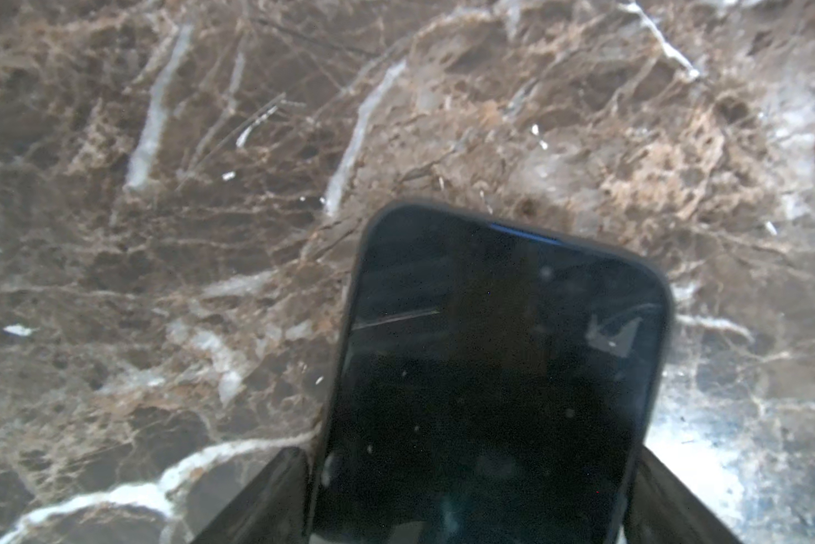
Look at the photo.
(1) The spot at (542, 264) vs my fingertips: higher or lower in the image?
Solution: The spot at (542, 264) is higher in the image.
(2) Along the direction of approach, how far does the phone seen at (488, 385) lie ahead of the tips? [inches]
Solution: Still 0.2in.
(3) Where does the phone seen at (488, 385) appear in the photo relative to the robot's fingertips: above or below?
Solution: The phone seen at (488, 385) appears above the robot's fingertips in the photo.
